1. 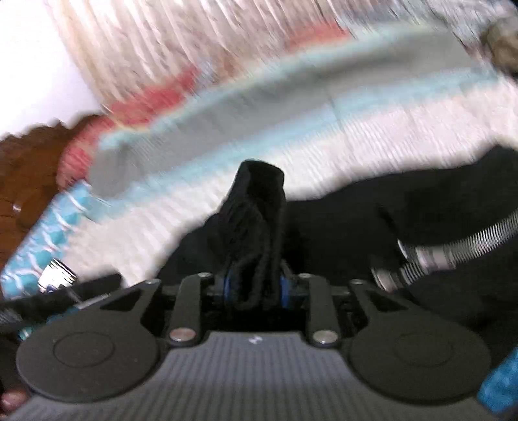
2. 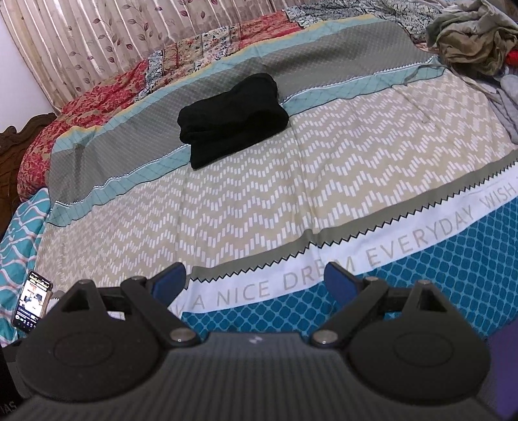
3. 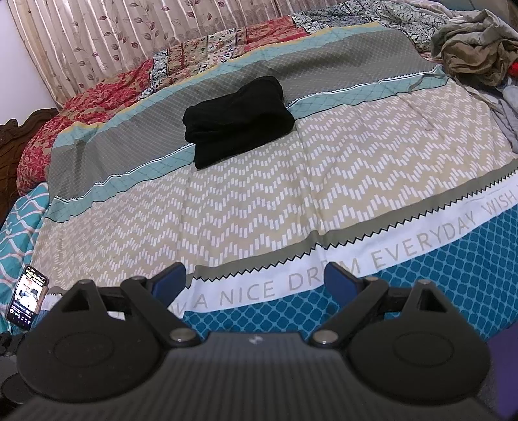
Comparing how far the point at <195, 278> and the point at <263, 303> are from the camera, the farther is the point at <195, 278>.
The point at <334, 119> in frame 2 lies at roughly 38 centimeters from the camera.
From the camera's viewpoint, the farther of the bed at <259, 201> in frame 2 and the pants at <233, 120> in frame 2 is the pants.
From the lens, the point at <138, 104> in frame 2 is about 70 centimeters away.
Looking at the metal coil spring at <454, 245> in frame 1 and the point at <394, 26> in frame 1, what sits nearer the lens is the metal coil spring at <454, 245> in frame 1.
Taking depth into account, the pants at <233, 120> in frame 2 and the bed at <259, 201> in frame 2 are 17 centimeters apart.
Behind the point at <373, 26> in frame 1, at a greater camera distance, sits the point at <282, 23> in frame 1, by 52 centimeters.
